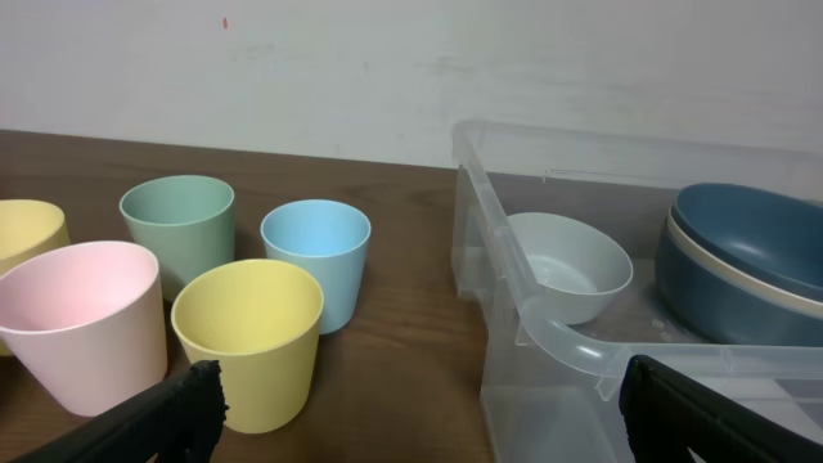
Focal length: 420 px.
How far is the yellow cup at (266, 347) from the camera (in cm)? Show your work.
Actual size ~ 10.0 cm
Endpoints: (226, 265), (298, 410)
Size in pixels = sqrt((298 - 226)**2 + (410 - 265)**2) = 162 px
Depth = focal length * actual size / size in pixels = 420 * 10.0 / 162 = 25.9 cm
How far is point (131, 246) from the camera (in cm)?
25.5
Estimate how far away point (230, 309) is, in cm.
26.1
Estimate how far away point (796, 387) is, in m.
0.163
